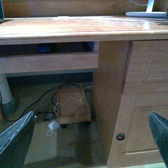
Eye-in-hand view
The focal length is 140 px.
| finger-to-pull-out tray at (33, 63) gap (cm) | 34.6 |
